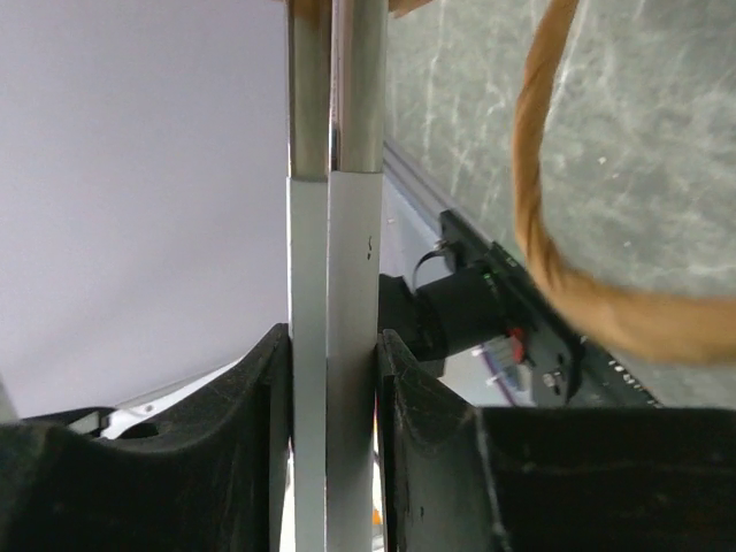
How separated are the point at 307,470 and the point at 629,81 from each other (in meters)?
0.207

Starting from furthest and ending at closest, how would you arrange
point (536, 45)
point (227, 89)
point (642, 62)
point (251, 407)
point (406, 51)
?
point (227, 89) > point (406, 51) > point (536, 45) > point (642, 62) > point (251, 407)

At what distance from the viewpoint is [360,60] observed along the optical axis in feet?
0.372

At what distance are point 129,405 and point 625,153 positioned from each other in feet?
2.312

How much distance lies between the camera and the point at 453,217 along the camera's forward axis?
1.519ft

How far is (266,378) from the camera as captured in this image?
3.92 inches

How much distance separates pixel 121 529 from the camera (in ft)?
0.146

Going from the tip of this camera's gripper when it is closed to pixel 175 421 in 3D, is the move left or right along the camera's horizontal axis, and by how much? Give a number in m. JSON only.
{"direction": "left", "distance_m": 0.022}

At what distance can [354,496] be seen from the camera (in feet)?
0.421

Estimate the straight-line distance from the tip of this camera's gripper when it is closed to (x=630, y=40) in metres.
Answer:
0.177

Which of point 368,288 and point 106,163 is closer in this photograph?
point 368,288

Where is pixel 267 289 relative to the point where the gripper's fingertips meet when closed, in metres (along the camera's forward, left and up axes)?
(0.546, 0.132, -0.001)

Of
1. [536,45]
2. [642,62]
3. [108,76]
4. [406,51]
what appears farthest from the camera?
[108,76]

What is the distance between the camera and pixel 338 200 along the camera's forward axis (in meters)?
0.121

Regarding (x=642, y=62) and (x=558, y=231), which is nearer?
(x=642, y=62)

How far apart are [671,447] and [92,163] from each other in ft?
1.959

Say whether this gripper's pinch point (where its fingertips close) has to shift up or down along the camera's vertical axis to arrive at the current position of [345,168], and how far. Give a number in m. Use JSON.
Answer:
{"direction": "up", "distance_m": 0.044}

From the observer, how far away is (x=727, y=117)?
0.180 m

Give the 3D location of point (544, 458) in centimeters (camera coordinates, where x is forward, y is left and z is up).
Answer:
(3.2, -1.1, -1.2)

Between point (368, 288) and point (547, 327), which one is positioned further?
point (547, 327)

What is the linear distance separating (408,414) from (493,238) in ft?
1.134

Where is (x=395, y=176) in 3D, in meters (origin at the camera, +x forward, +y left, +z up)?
(0.608, -0.033, 0.121)

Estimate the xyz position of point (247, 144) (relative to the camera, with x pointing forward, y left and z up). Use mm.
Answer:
(569, 138, 151)

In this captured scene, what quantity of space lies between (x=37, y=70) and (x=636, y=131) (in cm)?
50.9

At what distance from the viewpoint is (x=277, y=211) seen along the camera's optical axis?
2.078 ft

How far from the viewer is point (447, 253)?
1.553 feet

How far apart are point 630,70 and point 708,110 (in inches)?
1.61
